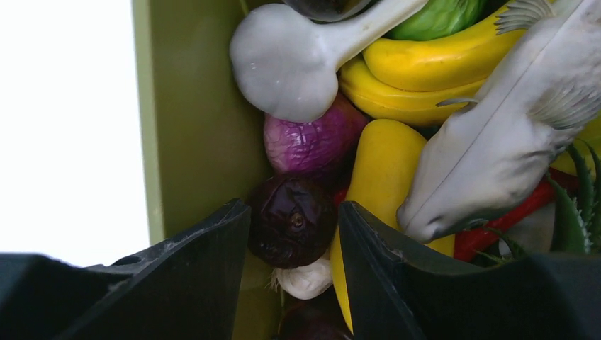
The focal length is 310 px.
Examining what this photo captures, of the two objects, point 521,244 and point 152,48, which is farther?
point 521,244

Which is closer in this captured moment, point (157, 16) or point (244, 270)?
point (157, 16)

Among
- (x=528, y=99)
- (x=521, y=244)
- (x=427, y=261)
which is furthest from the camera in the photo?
(x=521, y=244)

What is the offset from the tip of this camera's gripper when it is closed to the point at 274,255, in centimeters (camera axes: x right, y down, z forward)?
(-0.9, 2.6, 0.5)

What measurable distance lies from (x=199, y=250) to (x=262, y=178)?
0.105 metres

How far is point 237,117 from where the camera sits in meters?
0.164

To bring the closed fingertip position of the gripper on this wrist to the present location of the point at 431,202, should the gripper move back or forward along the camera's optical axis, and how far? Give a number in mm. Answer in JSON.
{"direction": "back", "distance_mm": 29}

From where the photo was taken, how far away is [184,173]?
0.405 ft

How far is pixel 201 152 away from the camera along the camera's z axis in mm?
134

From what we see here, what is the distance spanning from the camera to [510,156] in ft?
0.355

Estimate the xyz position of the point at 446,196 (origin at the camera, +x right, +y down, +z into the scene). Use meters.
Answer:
(0.057, 0.011, 0.118)

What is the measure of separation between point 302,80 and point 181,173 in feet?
0.252

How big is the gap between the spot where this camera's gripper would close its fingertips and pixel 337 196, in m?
0.036

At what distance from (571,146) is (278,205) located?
126 millimetres

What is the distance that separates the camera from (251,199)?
6.37 inches

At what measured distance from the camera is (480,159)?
11.1 centimetres

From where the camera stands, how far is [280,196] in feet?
0.506

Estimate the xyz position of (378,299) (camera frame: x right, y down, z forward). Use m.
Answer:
(0.022, 0.035, 0.081)

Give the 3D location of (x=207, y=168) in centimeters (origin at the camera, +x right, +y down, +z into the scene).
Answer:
(-4.1, 0.0, 13.8)

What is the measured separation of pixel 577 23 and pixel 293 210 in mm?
127

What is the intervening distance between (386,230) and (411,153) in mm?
67

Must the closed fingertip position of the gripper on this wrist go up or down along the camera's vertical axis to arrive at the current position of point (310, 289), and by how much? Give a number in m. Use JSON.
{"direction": "down", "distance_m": 0.053}

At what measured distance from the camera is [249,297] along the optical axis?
168mm

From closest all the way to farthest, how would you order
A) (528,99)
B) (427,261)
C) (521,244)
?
(427,261) → (528,99) → (521,244)

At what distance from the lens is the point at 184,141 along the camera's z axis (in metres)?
0.123

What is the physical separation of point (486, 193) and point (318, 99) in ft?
0.289

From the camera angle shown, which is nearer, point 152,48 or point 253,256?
point 152,48
